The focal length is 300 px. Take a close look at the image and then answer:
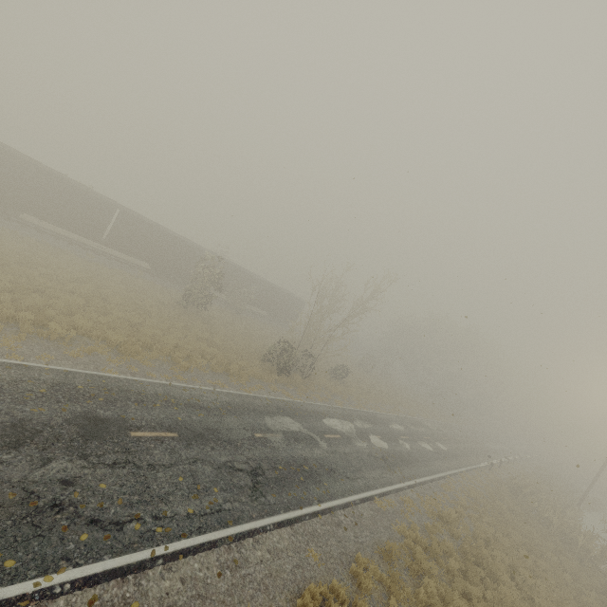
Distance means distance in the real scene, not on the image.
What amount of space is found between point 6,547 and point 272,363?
66.3 feet

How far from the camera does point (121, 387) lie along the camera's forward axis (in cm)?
1132

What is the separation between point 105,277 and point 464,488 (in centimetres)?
3006

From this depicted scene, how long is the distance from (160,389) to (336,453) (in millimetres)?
8921

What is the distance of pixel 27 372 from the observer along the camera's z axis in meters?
9.58

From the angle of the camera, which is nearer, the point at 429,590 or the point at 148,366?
the point at 429,590

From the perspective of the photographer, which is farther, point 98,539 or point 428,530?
point 428,530

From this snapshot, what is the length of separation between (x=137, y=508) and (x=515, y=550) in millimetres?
19439

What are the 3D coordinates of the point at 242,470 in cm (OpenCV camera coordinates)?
(-208, 570, 1033)

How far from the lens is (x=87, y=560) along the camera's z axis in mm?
5770

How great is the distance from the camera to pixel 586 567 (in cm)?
1830

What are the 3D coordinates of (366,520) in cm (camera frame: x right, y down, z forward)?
(245, 842, 1180)

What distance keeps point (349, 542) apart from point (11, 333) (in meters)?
14.3

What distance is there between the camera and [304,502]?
1061 cm

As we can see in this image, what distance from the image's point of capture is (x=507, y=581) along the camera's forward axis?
1233cm

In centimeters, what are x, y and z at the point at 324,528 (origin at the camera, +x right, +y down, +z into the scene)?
(71, 752, 1013)

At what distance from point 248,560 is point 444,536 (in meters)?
10.6

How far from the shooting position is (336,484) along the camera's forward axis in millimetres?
12688

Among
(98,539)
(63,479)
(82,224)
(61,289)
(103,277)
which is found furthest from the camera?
(82,224)

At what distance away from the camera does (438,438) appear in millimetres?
29891

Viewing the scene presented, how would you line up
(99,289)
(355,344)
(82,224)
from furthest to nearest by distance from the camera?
(355,344)
(82,224)
(99,289)

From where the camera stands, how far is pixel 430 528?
521 inches

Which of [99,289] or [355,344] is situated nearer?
[99,289]
